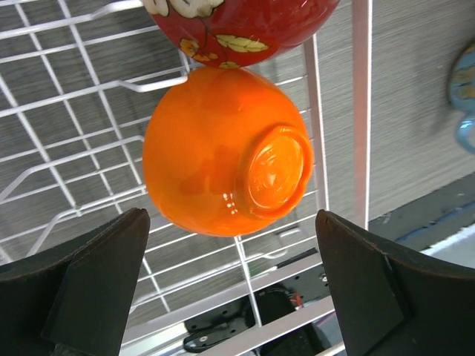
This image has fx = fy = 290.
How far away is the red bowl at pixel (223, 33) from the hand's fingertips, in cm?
My estimate: 8.5cm.
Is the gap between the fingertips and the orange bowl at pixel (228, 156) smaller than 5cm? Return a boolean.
true
